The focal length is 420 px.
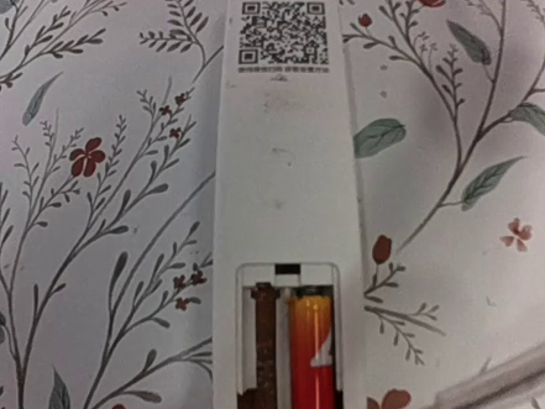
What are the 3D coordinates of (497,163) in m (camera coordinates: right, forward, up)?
(0.073, 0.124, 0.014)

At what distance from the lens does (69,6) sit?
0.160 metres

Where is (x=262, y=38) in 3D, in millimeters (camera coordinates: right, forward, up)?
(-3, 115, 48)

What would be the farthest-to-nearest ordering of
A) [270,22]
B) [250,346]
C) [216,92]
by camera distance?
[216,92] > [270,22] > [250,346]

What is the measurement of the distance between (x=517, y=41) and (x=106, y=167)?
160mm

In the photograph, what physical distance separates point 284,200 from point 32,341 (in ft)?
0.300

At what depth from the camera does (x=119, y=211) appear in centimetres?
12.6

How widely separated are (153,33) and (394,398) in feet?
0.491

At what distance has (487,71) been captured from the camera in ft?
0.445

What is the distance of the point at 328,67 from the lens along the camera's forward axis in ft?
0.365

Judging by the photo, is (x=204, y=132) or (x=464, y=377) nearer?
(x=464, y=377)

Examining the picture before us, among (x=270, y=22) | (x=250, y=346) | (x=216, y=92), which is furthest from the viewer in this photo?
(x=216, y=92)

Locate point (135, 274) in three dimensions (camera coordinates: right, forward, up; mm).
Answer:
(-41, 119, -20)

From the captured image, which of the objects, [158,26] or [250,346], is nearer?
[250,346]

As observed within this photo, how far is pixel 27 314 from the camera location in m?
0.117

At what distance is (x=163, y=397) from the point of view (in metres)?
0.107

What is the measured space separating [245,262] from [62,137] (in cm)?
8.8

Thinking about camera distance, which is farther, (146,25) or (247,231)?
(146,25)

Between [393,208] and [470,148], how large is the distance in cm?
3.5

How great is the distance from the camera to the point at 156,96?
139 mm

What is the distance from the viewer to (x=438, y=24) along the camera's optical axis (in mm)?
144

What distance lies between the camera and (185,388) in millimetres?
108

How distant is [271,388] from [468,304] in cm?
6.1
